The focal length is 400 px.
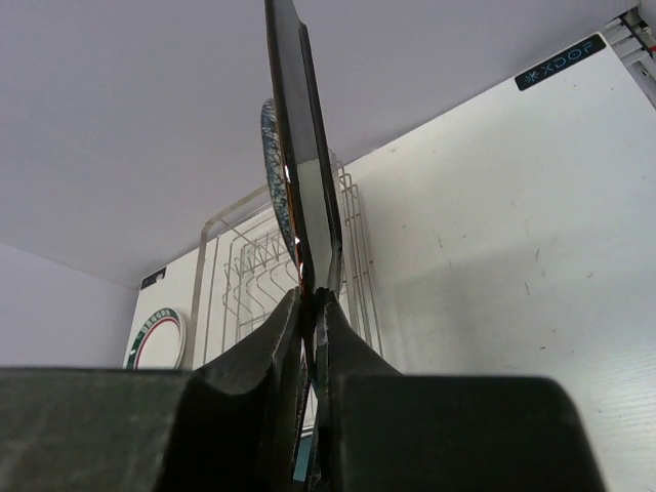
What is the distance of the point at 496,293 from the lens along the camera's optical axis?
479mm

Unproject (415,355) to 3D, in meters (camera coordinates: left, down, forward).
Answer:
(-0.111, 0.131, 0.511)

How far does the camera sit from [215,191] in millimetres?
812

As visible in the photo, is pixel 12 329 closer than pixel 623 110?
No

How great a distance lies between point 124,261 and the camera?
1.008 metres

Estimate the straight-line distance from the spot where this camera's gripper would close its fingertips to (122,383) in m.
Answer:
0.117

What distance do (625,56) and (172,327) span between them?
0.903 m

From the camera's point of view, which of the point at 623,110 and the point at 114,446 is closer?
the point at 114,446

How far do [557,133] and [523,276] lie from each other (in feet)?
0.653

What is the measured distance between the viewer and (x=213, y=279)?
86.8 centimetres

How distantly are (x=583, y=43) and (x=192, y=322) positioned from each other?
2.339ft

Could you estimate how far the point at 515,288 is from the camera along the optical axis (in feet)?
1.535

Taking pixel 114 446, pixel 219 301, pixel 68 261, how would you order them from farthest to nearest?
pixel 68 261 > pixel 219 301 > pixel 114 446

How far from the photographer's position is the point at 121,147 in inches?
27.52

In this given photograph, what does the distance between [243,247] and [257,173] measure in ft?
0.527

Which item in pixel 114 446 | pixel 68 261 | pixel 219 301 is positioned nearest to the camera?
pixel 114 446

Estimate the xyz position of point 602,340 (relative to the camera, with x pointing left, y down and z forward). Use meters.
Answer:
(-0.272, 0.088, 0.394)

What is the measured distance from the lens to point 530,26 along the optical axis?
0.540 metres

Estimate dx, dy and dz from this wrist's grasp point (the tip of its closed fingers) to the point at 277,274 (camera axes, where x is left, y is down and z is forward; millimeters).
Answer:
(88, 24, 594)

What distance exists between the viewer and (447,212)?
1.869 ft

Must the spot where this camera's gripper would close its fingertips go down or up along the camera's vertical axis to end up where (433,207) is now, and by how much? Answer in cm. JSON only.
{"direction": "up", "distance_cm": 8.2}

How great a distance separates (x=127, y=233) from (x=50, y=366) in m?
0.341

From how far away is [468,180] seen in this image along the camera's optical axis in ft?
1.868

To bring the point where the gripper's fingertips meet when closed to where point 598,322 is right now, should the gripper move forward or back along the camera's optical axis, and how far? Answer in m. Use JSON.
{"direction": "forward", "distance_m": 0.253}

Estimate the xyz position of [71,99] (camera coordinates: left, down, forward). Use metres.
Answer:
(0.398, -0.236, 0.615)

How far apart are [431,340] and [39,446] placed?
508mm
